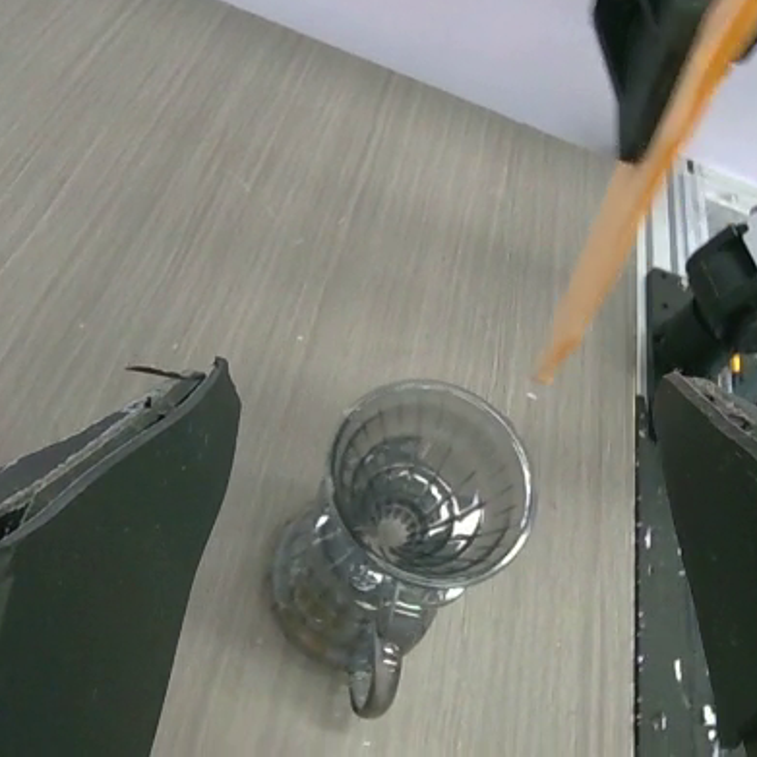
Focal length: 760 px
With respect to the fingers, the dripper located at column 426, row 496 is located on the left.
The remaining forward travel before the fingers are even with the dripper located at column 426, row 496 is 4 in.
